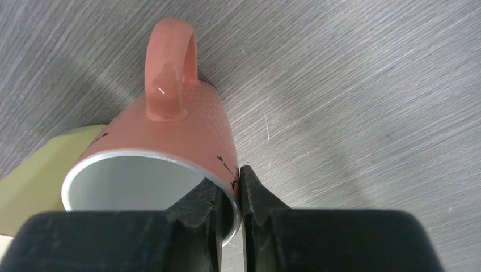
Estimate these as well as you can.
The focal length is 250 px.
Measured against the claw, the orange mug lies left.
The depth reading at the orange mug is 9 centimeters.
